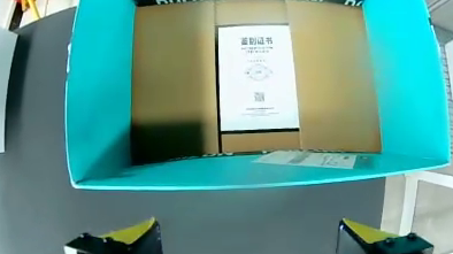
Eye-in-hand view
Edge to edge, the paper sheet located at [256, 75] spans 11.3 centimeters.
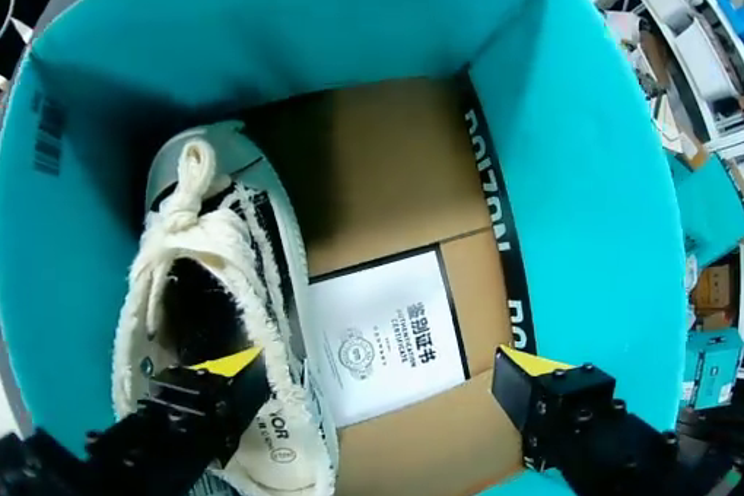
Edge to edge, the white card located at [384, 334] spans 10.2 centimeters.
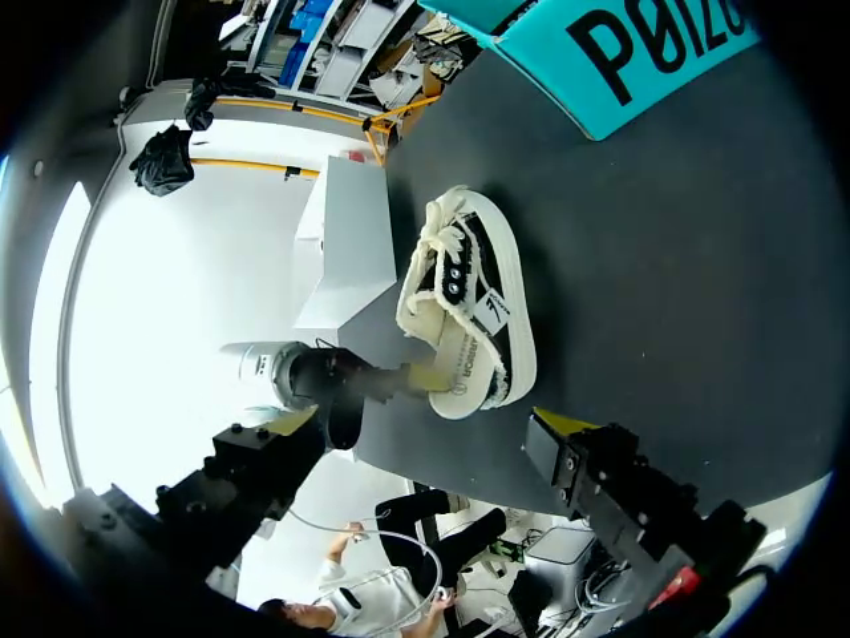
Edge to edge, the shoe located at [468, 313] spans 13.8 centimeters.
